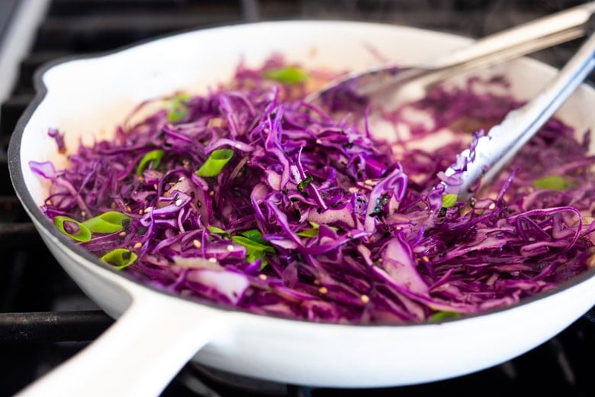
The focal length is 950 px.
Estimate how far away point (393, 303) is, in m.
0.374
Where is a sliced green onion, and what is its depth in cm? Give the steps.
Position in the image: (107, 222)
Opposite edges: (85, 225), (130, 218)
Span in the image = sqrt((130 - 85)^2 + (225 - 218)^2) = 46 px
Real span: about 2.1 cm
Depth = focal length * real span / span in the image = 950 * 2.1 / 46 = 43.4 cm
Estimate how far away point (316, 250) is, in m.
0.392
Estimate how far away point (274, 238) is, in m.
0.398
